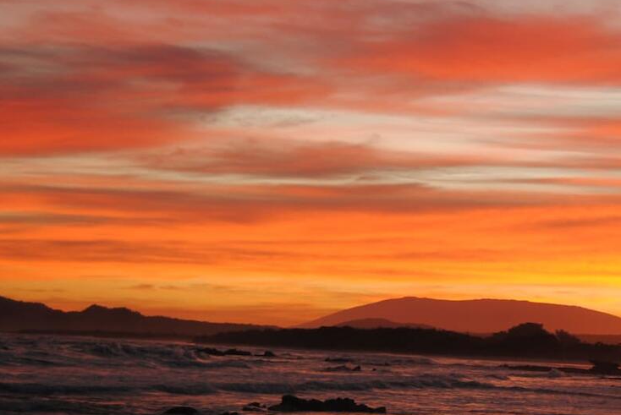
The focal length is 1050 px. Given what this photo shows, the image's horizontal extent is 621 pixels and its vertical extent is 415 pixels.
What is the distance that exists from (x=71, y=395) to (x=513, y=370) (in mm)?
37190

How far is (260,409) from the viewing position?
28191 mm

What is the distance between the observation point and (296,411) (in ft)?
92.2

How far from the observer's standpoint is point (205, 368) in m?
47.8

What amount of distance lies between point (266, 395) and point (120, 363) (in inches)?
503

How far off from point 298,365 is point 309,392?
21469mm

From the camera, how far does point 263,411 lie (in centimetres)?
2767

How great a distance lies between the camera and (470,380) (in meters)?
44.5

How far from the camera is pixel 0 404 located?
2634 cm

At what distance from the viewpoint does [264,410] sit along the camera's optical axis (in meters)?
28.0

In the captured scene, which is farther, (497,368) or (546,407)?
(497,368)

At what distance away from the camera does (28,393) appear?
3060 cm

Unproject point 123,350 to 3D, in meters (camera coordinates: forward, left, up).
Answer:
(54.30, 9.48, -7.34)

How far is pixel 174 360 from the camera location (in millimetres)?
51306

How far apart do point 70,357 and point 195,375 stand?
880 cm

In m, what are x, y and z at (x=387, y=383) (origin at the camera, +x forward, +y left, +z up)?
(41.23, -3.04, -6.99)

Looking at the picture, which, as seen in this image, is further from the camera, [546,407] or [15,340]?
[15,340]

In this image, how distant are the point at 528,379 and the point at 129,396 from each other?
23.7 m

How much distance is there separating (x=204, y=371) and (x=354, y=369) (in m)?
9.70

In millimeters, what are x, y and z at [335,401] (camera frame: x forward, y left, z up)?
(28973, -697, -5392)
